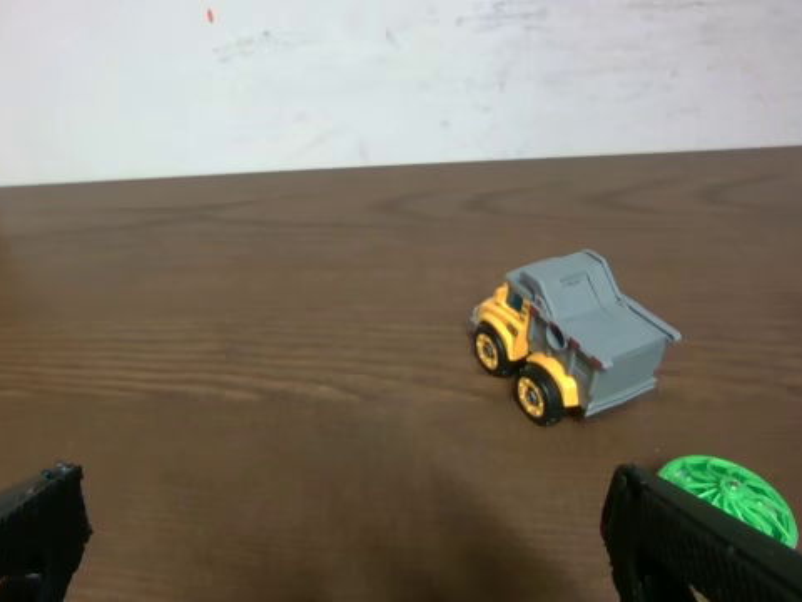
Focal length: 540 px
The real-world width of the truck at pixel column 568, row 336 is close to 88 mm.
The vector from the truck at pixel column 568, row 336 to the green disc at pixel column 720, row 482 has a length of 87 mm.
